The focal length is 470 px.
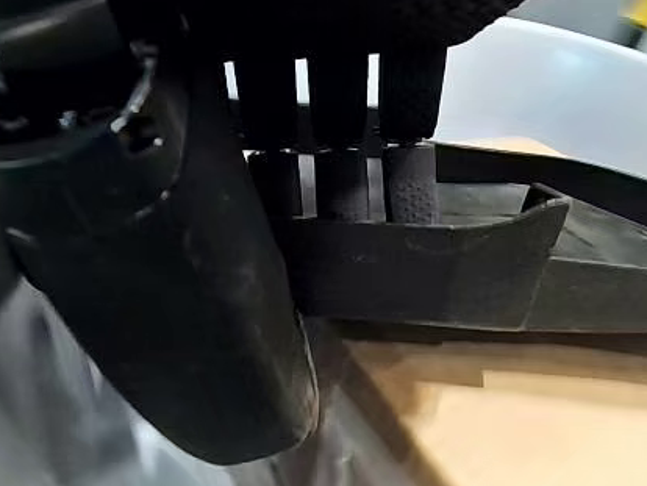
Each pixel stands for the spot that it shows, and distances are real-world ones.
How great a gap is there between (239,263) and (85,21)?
39 mm

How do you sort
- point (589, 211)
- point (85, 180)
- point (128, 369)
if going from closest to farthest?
point (85, 180) < point (128, 369) < point (589, 211)

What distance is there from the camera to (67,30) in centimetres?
5.1

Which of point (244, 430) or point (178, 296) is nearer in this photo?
point (178, 296)

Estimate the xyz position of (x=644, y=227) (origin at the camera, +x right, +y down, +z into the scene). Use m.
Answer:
(0.118, -0.006, 0.182)

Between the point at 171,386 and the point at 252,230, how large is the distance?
0.102ft

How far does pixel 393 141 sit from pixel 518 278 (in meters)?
0.041

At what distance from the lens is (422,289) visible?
102mm

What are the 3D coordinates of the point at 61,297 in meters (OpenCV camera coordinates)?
(-0.038, 0.008, 0.066)

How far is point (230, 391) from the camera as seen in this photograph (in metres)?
0.085

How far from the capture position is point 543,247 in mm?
103

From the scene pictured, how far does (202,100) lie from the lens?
0.211ft

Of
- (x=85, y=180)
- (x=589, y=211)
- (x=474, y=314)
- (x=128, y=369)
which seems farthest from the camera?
(x=589, y=211)

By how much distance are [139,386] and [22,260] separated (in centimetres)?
3.0

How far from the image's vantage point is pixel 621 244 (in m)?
0.164

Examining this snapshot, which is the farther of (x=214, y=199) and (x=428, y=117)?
(x=428, y=117)

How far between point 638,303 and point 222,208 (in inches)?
4.48

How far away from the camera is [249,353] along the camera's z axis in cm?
8.2

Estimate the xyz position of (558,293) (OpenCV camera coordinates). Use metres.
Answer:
(0.057, 0.012, 0.119)

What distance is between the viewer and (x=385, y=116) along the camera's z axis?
0.350 ft

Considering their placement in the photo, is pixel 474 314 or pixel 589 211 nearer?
pixel 474 314

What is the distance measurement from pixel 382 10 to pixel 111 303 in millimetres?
57

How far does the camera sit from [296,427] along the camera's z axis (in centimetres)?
9.7
